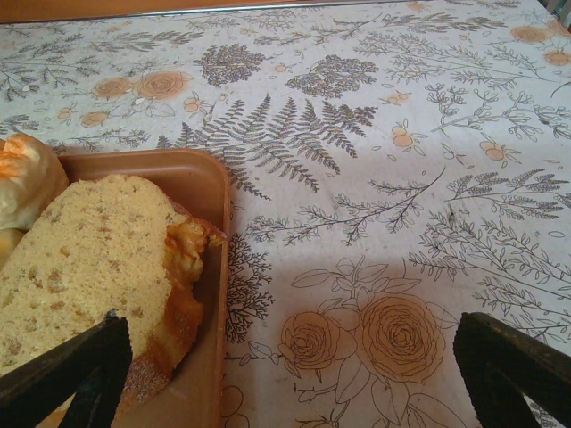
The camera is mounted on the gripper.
Along the optical axis, the surface at (x=441, y=80) is offset behind the surface at (x=201, y=289) by 10 centimetres.
The segment joining the surface at (x=99, y=75) and the surface at (x=343, y=174) has a length of 23 centimetres.
The camera sees the surface at (x=136, y=259) at a depth of 15 centimetres.
The surface at (x=343, y=174) appears at a camera distance of 21 centimetres.
The z-distance from the camera to the surface at (x=99, y=75) is 29 centimetres.
The surface at (x=28, y=341) and the surface at (x=441, y=80) are 30 centimetres apart.
The picture puts the surface at (x=205, y=356) at a depth of 15 centimetres.
